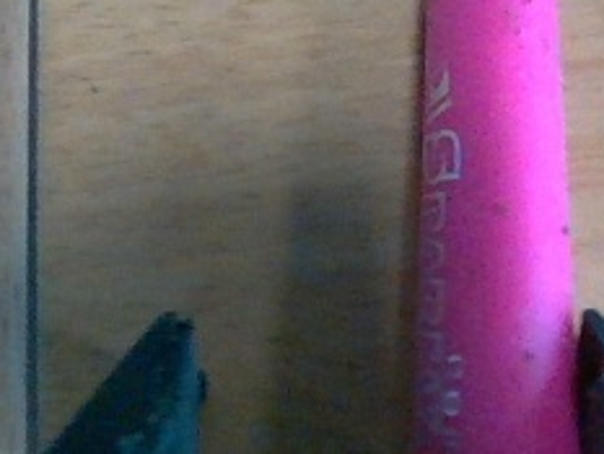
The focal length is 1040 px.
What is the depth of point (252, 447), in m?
0.107
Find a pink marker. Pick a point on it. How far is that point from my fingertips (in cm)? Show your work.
Where the fingertips would meet: at (373, 345), depth ≈ 10.2 cm
Pink marker: at (493, 299), depth ≈ 9.9 cm
Forward = object depth - fingertip depth = 9.9 - 10.2 = -0.3 cm
Right of the fingertips ≈ 1.1 cm
Down from the fingertips ≈ -0.5 cm
Distance = sqrt(forward^2 + right^2 + down^2) = sqrt((-0.3)^2 + 1.1^2 + (-0.5)^2) = 1.2 cm
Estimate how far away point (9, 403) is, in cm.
11.5
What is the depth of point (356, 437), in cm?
10.7
